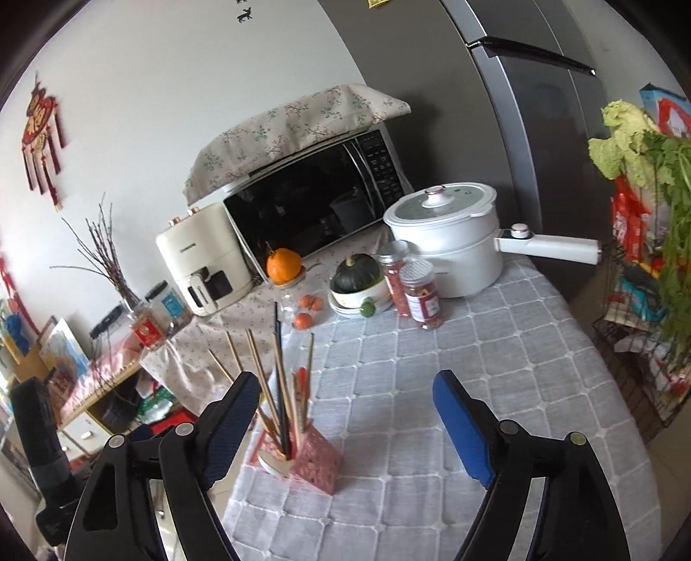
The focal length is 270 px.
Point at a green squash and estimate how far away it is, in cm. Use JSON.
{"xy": [358, 273], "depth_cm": 55.5}
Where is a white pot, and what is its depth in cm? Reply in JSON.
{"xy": [449, 225], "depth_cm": 40.2}
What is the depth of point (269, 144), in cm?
51.8
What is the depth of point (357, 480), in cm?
29.6
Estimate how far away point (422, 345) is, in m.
0.45
